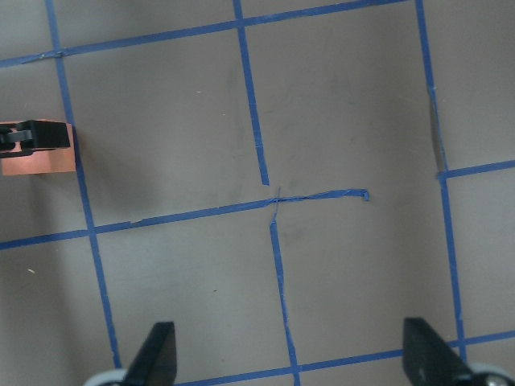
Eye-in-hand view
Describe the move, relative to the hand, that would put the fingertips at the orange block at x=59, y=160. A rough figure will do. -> 266 millimetres to the left / 68 millimetres up / 316 millimetres forward.
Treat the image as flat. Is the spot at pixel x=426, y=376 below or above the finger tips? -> Below.
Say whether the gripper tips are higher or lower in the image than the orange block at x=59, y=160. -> Lower.
